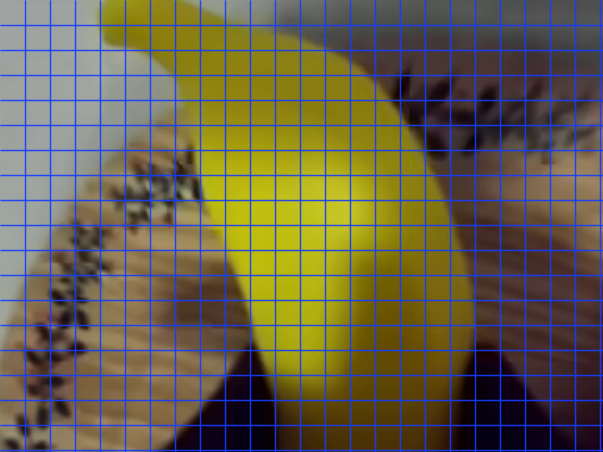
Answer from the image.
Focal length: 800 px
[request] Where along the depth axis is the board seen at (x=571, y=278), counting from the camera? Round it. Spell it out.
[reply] twenty-one centimetres
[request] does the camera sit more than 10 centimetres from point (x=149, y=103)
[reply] yes
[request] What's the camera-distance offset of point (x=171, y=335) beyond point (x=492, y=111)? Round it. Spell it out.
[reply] four centimetres
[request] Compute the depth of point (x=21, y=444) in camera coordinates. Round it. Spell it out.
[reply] twenty-seven centimetres
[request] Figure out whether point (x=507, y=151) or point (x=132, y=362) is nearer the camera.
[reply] point (x=507, y=151)
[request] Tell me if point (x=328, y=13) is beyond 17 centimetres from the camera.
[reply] yes
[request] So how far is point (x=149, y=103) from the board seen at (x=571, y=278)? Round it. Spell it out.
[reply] fourteen centimetres
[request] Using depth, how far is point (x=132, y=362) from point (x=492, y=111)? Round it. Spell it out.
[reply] fourteen centimetres
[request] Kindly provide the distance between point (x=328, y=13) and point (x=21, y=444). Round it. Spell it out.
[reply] eighteen centimetres
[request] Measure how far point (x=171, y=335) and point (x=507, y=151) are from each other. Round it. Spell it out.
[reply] twelve centimetres
